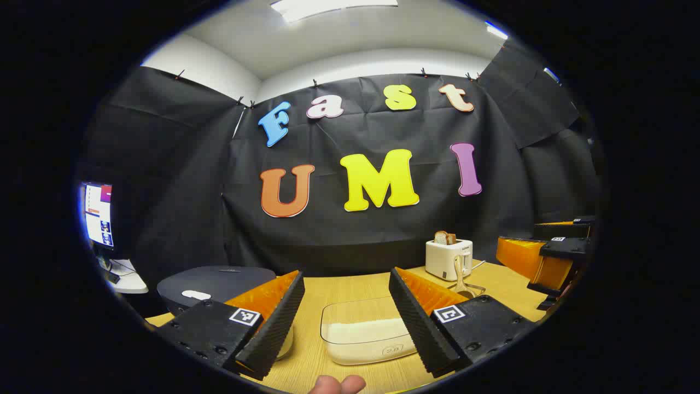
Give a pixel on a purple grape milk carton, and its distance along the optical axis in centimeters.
I can't answer that: there isn't a purple grape milk carton in the photo.

